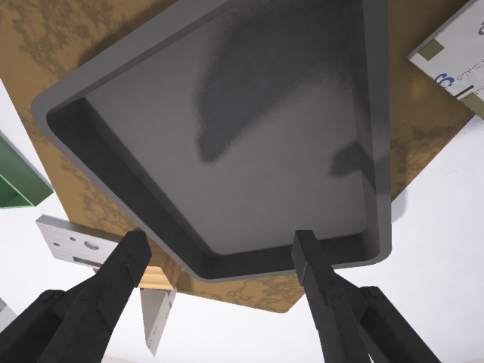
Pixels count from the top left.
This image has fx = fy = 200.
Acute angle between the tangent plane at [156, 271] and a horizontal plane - 0°
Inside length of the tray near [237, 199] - 18 centimeters
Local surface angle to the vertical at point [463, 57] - 73°
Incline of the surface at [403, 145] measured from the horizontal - 0°
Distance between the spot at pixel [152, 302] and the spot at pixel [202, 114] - 24 centimeters
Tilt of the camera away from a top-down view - 38°
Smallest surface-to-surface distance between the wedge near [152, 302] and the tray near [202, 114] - 8 centimeters
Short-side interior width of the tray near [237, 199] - 16 centimeters
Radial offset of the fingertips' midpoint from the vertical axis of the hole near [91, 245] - 20 centimeters
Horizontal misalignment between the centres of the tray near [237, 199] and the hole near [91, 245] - 21 centimeters
